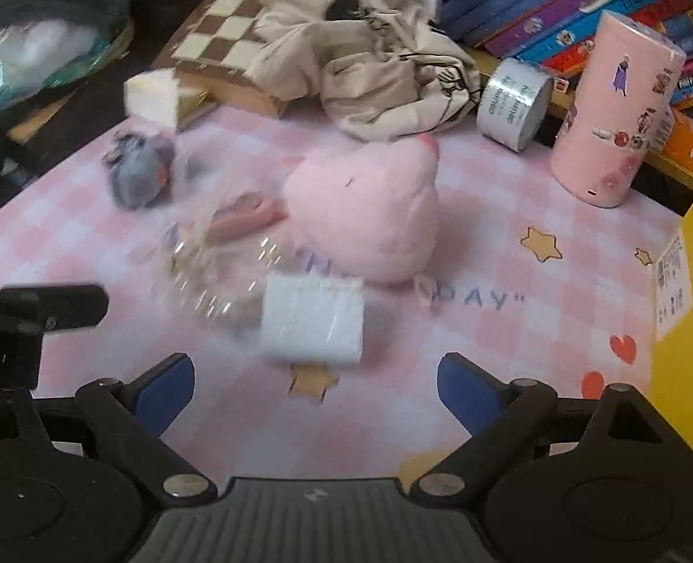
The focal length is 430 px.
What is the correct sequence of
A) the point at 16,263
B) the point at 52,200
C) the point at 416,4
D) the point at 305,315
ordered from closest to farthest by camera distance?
the point at 305,315
the point at 16,263
the point at 52,200
the point at 416,4

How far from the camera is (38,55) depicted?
303 mm

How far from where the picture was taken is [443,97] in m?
0.381

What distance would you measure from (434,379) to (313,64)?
0.271m

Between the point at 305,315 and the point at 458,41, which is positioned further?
the point at 458,41

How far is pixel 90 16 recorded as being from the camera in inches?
13.08

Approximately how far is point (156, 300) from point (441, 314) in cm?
17.7

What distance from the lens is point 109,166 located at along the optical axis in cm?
27.0

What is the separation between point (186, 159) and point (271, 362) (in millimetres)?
204

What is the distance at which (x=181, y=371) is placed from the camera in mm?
117

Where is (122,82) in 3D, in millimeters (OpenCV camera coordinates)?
(-227, -203, 371)

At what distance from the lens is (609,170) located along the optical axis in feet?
1.065

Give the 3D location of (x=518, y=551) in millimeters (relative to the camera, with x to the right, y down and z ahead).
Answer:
(22, 34, 44)

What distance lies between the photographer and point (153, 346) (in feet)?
0.759

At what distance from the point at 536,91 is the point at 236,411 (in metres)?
0.344

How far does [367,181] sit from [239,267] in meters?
0.104

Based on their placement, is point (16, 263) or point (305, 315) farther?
point (16, 263)

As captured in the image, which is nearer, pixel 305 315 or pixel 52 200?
pixel 305 315

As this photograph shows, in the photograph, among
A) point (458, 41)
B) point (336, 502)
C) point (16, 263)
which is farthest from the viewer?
point (458, 41)

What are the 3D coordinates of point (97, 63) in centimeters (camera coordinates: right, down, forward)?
(-26.6, -23.4, 37.2)

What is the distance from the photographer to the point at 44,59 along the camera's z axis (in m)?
0.312

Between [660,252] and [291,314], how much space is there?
34.1 centimetres

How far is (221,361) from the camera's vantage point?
9.11 inches
